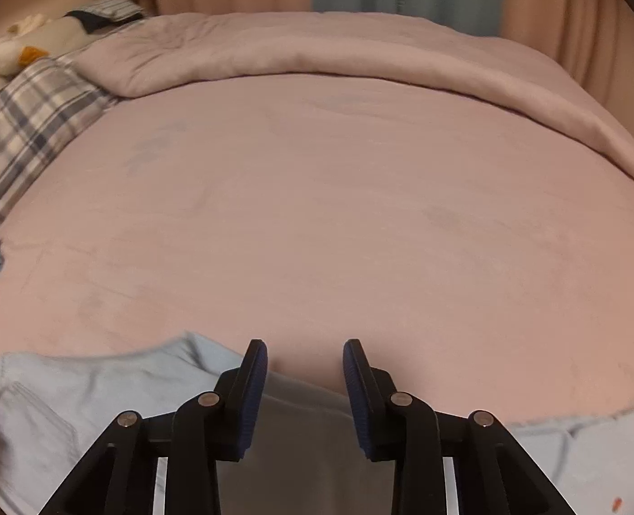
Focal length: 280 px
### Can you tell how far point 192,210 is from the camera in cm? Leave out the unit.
23.2

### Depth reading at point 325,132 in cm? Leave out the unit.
30.0

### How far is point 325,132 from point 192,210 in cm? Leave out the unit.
17.3

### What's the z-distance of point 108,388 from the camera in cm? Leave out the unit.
13.2

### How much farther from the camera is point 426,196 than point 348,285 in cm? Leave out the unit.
5.1

